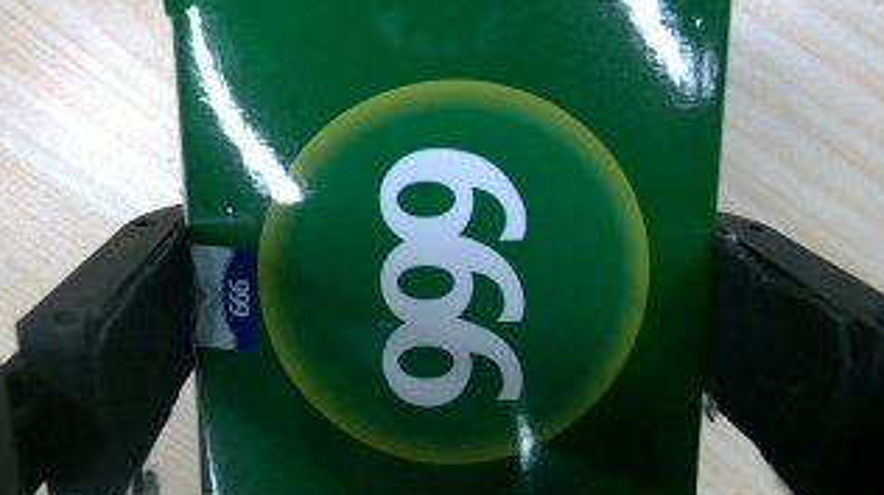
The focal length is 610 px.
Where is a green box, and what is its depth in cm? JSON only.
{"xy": [451, 116], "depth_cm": 7.7}
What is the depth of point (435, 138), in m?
0.078
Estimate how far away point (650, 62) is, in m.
0.075
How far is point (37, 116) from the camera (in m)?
0.160
